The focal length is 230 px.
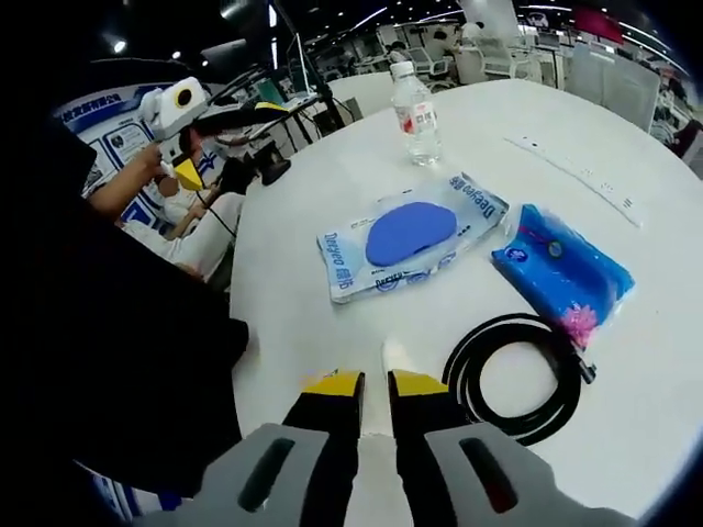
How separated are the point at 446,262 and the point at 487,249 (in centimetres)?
5.0

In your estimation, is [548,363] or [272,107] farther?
[272,107]

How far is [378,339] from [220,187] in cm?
187.8

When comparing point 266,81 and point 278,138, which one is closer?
point 266,81

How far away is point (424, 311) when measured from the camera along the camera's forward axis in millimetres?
222

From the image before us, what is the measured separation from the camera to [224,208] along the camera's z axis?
93.2cm

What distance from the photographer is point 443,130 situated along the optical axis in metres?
0.43

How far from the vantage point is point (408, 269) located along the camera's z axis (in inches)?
9.90

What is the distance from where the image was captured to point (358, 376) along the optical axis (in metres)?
0.10

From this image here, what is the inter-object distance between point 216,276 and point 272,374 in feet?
2.88

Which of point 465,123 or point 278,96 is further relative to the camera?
point 278,96

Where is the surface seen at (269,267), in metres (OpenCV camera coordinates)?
(-0.165, -0.001, 0.347)

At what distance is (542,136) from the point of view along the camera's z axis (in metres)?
0.32

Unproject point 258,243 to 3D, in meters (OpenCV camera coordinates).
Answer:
(-0.217, -0.047, 0.404)

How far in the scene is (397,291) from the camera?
24.5 cm

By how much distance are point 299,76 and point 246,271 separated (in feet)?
2.46

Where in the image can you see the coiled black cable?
(516, 379)

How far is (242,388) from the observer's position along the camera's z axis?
0.23 meters

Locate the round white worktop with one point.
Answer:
(659,362)
